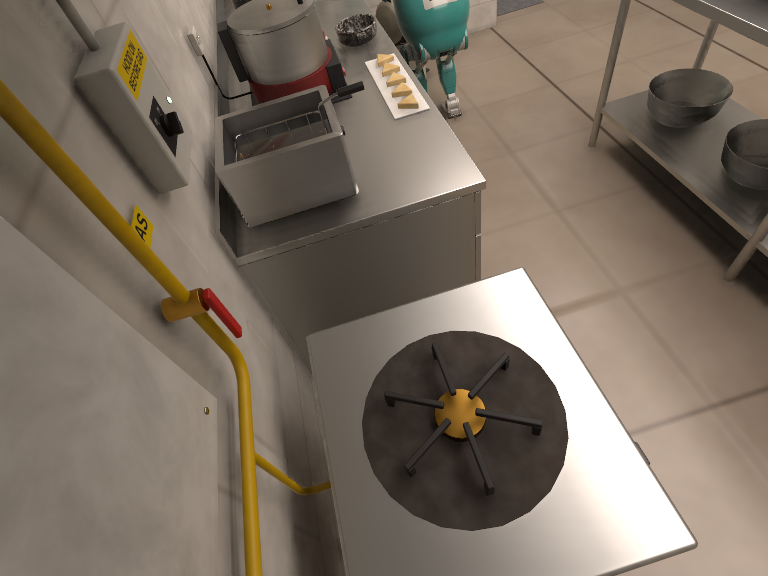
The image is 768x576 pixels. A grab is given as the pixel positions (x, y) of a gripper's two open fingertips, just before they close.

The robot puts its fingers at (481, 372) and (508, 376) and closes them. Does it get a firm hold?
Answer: Yes

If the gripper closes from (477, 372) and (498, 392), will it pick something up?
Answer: Yes

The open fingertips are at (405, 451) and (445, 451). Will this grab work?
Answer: Yes

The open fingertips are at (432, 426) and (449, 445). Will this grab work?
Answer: Yes

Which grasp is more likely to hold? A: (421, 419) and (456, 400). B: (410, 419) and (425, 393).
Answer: B

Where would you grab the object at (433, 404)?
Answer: [[415, 418], [418, 392]]

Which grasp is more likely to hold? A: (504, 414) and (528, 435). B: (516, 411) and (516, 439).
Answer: B

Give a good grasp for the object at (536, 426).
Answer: [[495, 436], [517, 410]]

